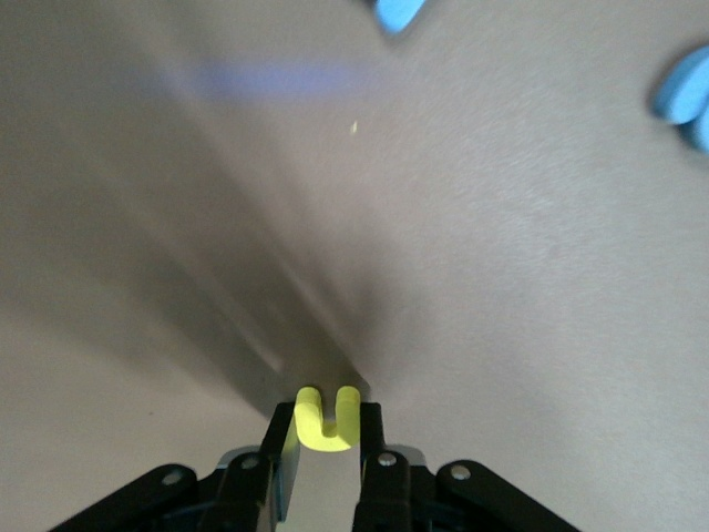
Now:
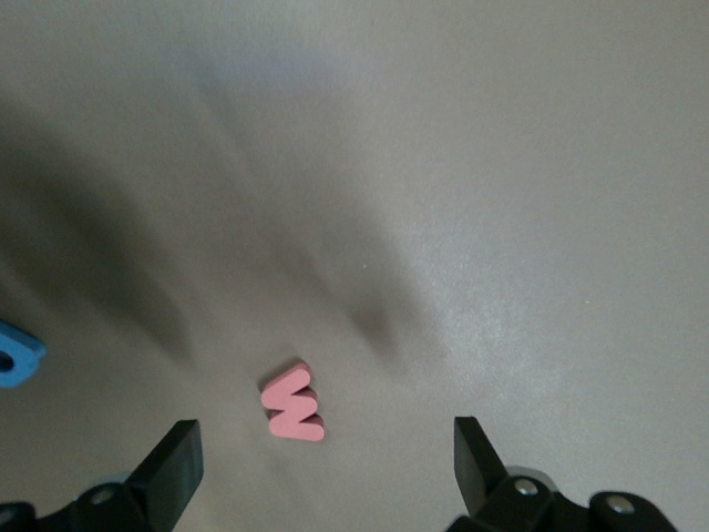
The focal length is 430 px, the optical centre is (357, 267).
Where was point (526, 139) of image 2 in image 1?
out of view
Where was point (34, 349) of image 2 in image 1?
out of view
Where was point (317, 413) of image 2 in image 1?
out of view
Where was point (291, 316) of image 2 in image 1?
out of view
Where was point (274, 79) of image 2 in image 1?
out of view
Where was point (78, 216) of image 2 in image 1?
out of view
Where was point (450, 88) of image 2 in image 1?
out of view
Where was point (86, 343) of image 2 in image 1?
out of view
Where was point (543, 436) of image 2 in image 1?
out of view
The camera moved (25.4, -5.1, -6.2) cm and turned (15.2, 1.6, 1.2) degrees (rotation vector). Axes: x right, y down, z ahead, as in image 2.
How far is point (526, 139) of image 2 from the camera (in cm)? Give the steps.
Match in image 1: out of view, so can't triangulate
Estimated depth ≈ 18.2 cm
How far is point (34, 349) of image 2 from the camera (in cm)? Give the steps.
Match in image 1: out of view, so can't triangulate
Estimated depth ≈ 18.6 cm
